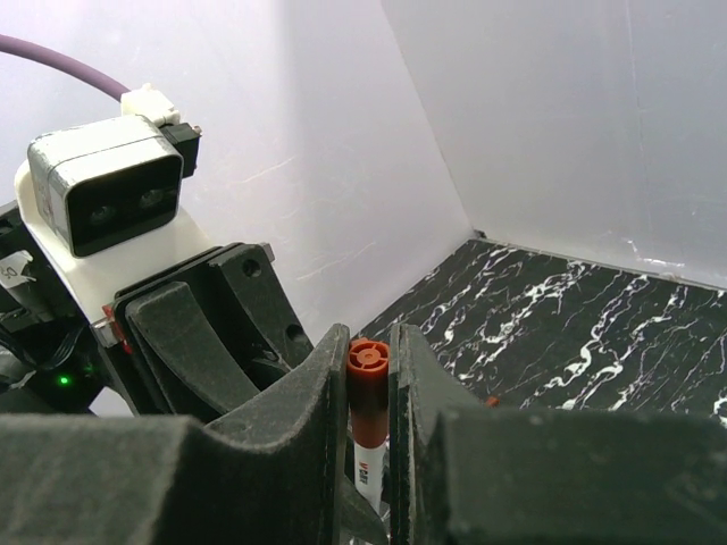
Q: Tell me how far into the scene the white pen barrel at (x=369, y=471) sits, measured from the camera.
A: 16.2 cm
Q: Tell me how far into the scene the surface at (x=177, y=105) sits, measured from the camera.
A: 72.1 cm
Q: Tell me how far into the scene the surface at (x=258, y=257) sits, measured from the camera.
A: 21.0 cm
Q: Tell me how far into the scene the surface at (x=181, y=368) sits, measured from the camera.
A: 17.9 cm
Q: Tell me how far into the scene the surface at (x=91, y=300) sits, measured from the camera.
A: 18.9 cm
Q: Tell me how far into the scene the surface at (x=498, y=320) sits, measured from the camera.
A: 75.6 cm
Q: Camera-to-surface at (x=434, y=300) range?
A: 87.8 cm
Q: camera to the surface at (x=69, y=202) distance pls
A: 16.3 cm
